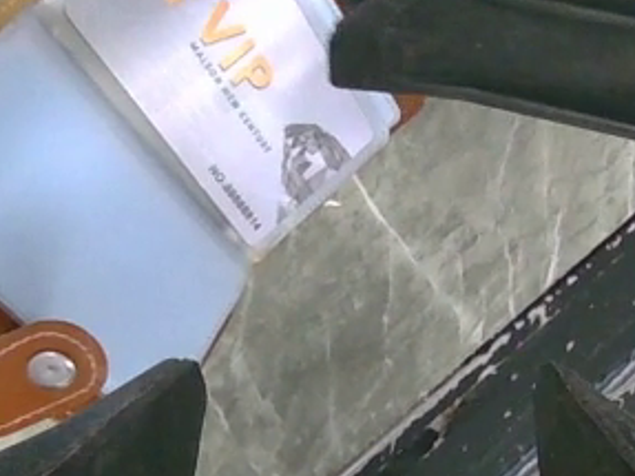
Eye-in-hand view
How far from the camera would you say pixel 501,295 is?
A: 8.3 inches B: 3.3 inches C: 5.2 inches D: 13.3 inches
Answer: D: 13.3 inches
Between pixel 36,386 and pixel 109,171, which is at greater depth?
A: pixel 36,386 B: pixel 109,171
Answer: B: pixel 109,171
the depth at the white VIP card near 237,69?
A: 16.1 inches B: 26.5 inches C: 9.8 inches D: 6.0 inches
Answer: C: 9.8 inches
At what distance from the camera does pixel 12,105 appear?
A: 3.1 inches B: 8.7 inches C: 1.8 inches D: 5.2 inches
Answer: B: 8.7 inches
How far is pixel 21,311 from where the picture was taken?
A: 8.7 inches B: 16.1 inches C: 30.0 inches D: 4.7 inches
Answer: A: 8.7 inches
